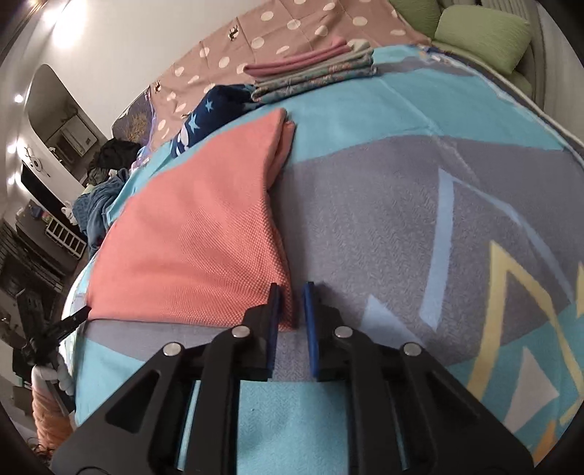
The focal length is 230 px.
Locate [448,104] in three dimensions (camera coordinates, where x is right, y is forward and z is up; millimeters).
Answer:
(188, 190, 154)

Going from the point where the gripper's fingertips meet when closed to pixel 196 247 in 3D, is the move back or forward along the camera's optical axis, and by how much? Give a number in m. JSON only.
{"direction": "forward", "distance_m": 0.042}

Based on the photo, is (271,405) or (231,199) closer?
(271,405)

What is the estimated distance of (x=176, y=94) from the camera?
3.261 ft

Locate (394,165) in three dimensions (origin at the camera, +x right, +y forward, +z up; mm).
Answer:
(74, 147, 48)

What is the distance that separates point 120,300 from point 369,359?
0.256 metres

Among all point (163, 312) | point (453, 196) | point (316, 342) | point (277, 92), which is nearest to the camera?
point (316, 342)

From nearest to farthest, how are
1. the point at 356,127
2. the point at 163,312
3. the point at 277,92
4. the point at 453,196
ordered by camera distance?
the point at 453,196, the point at 163,312, the point at 356,127, the point at 277,92

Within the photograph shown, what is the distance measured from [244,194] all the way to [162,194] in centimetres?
17.9

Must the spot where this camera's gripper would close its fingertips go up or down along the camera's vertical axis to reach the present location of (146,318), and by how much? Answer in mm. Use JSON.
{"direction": "down", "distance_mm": 41}

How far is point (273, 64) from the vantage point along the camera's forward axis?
31.0 cm

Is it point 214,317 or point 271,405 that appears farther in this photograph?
point 214,317

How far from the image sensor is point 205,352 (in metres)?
0.069

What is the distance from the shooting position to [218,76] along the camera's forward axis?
884 mm

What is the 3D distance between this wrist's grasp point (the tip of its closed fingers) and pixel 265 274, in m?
0.020

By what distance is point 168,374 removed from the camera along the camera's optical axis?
0.052 metres

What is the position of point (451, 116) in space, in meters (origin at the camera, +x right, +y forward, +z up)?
(0.171, 0.172, 0.123)

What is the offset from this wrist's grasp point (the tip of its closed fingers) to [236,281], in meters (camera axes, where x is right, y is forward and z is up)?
(-0.036, 0.006, 0.006)

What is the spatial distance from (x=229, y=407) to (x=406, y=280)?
3.72 inches

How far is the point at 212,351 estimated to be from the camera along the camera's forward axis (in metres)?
0.065

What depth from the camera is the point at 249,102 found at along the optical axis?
1.518 ft

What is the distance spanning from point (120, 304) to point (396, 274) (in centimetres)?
26.3

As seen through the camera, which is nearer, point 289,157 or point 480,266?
point 480,266

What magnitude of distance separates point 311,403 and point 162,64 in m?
1.682

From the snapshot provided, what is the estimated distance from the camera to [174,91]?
3.258ft

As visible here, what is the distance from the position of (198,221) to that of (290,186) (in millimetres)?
89

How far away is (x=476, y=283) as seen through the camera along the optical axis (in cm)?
8.0
